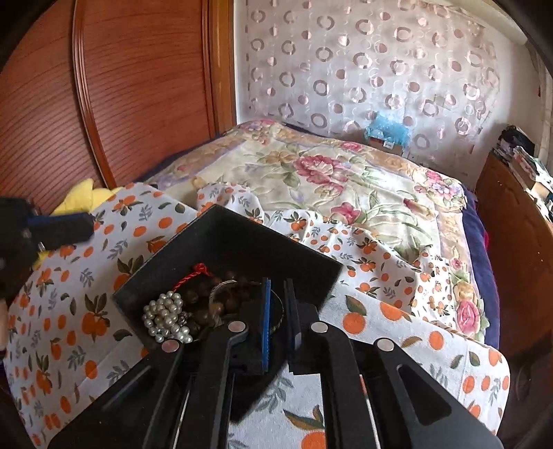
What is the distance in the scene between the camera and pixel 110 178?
0.68 metres

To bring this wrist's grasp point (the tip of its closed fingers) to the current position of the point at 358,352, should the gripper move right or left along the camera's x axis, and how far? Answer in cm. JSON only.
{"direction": "right", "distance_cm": 3.1}

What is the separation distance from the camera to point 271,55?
1.44 meters

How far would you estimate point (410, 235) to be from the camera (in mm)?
627

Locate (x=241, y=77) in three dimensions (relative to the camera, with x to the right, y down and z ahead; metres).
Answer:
(-0.339, -1.556, 1.700)

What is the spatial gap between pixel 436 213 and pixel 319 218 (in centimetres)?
56.4

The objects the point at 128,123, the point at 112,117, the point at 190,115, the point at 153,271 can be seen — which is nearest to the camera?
the point at 153,271

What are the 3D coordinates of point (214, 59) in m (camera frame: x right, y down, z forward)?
(-0.343, -0.975, 0.862)

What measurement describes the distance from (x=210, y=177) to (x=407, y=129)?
161.9cm

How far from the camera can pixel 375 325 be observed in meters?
0.16

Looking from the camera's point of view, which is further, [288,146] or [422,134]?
[422,134]

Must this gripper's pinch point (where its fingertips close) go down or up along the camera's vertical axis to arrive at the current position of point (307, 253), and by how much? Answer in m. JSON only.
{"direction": "up", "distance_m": 0.022}

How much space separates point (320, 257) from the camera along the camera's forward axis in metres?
0.15

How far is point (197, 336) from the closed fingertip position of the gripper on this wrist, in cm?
7.7

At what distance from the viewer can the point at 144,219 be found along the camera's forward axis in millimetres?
262

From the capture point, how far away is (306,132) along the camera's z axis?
47.84 inches

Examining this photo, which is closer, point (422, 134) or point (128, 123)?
point (128, 123)

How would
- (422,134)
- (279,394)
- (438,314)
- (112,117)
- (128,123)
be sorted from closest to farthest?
(279,394) < (438,314) < (112,117) < (128,123) < (422,134)

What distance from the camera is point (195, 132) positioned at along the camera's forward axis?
41.02 inches

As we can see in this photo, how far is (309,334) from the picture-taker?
76 millimetres

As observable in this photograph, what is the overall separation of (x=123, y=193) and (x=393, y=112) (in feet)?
6.24

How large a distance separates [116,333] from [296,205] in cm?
63.6

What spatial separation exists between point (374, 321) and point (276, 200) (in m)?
0.60

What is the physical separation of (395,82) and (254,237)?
73.17 inches

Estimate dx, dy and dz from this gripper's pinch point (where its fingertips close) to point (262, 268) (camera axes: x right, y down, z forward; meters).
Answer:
(-0.013, -0.006, 0.055)

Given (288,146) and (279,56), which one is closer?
(288,146)

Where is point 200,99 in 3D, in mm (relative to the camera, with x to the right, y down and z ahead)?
(-416, -735, 955)
